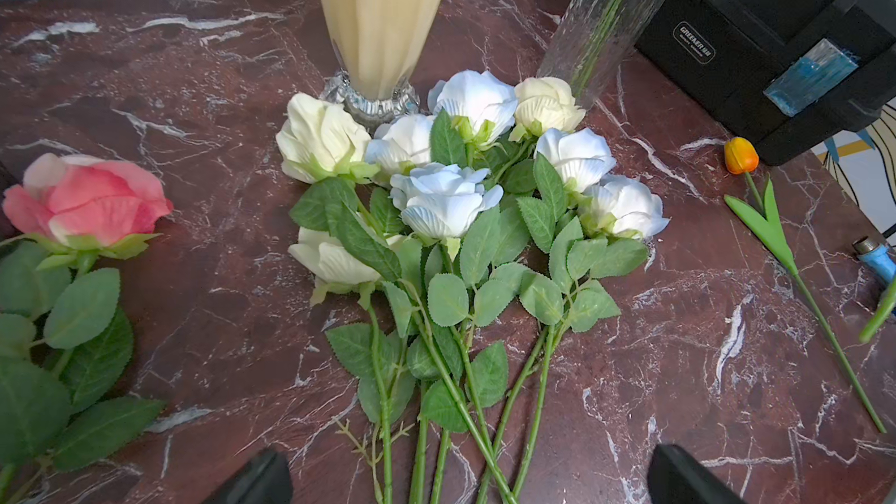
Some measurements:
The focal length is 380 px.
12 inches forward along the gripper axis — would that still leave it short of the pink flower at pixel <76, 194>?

nope

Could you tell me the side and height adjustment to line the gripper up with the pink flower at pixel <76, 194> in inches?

9.5 to the left, 0.4 up

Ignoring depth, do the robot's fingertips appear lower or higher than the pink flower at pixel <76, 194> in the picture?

lower

